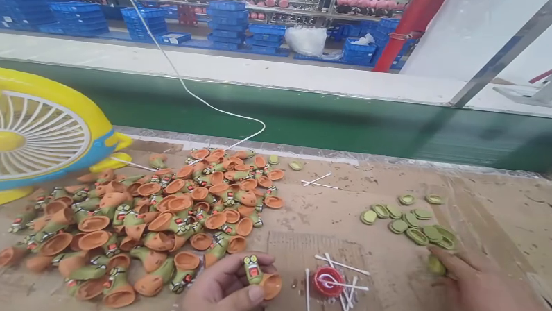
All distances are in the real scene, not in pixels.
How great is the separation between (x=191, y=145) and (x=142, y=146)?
114 mm

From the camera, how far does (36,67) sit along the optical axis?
73.3 cm

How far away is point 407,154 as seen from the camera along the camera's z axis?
0.984 metres

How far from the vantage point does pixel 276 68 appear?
38.32 inches

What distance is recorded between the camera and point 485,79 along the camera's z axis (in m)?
0.724

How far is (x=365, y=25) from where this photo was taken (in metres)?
4.933

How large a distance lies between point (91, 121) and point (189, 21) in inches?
225.93

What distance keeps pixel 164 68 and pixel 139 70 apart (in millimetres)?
98

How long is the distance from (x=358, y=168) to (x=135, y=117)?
2.078 ft

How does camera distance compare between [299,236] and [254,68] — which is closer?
[299,236]

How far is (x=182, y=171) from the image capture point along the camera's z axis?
1.370 feet

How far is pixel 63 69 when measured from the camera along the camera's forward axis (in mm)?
747

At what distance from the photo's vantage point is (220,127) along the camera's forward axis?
598 mm

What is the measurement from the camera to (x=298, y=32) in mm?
3066

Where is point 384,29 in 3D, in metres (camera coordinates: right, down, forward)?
(1.571, -2.411, 2.876)

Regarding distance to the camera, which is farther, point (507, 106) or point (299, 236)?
point (507, 106)

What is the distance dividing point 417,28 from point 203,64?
5.189 ft

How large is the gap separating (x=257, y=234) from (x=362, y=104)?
67.1 centimetres

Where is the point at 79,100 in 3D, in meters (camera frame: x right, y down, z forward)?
(-0.315, -0.116, 0.323)

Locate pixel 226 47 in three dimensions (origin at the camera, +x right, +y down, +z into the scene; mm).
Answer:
(-757, -2189, 3004)
